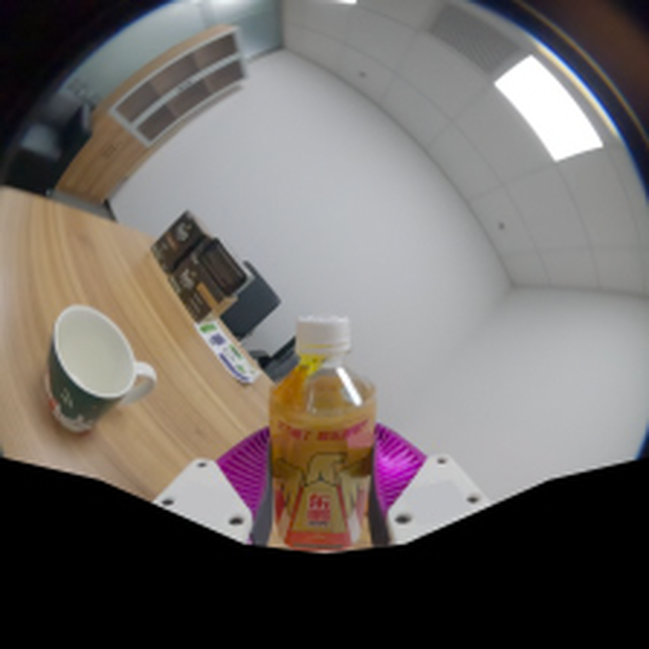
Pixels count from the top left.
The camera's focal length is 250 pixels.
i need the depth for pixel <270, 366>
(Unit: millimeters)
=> 1343 millimeters
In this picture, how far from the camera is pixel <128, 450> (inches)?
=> 6.7 inches
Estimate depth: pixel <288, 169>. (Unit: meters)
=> 1.732 meters
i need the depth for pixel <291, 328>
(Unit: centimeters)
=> 189.2 centimeters
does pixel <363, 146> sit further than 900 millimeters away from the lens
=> Yes
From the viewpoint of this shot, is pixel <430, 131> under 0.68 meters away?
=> No
